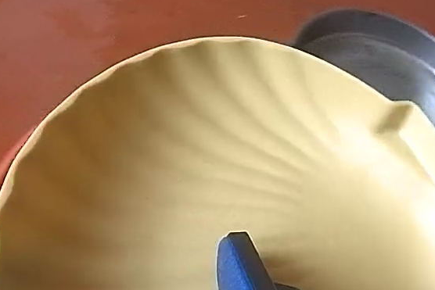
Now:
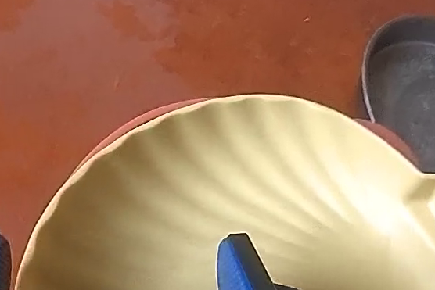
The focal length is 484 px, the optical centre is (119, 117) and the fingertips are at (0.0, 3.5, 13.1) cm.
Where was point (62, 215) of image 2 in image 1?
[22, 186]
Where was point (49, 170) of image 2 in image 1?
out of view
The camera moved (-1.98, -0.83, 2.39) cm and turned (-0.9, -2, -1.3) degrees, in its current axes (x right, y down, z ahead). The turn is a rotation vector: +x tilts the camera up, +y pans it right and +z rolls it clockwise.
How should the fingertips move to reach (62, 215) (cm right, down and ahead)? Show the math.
Same point in image 1: (22, 186)
Lens distortion: small
Corrected for the turn = (22, 186) rotated by (0.9, 2, 1.3) degrees = (38, 176)
Parallax in y = 176 − 215 = -39 px
Pixels from centre = 176 − 117 = 59 px
Depth = (focal length × move down − pixels from centre × move ahead) ÷ parallax = (484 × (-0.83) − 59 × 2.39) ÷ (-39) = (-401.72 − 141.01) ÷ (-39) = -542.73 ÷ (-39) = 13.9 cm
Right of the camera = (x − centre x) × depth ÷ focal length = (62 − 119) × 13.9 ÷ 484 = -1.6 cm
Down from the camera = (y − centre y) × depth ÷ focal length = (215 − 117) × 13.9 ÷ 484 = 2.8 cm
Offset = (right, down, depth) − fingertips = (-1.6, 2.8, 13.9) − (0.0, 3.5, 13.1) = (-1.6, -0.7, 0.8) cm
Would closing now pinch that exact spot? maybe
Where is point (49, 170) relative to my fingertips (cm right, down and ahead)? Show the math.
Same point in image 1: out of view, so can't triangulate
Depth by eye ≈ 18.6 cm
Right of the camera = (x − centre x) × depth ÷ focal length = (49 − 119) × 18.6 ÷ 484 = -2.7 cm
Down from the camera = (y − centre y) × depth ÷ focal length = (170 − 117) × 18.6 ÷ 484 = 2.0 cm
Offset = (right, down, depth) − fingertips = (-2.7, 2.0, 18.6) − (0.0, 3.5, 13.1) = (-2.7, -1.5, 5.5) cm
Would closing now pinch that exact spot? no
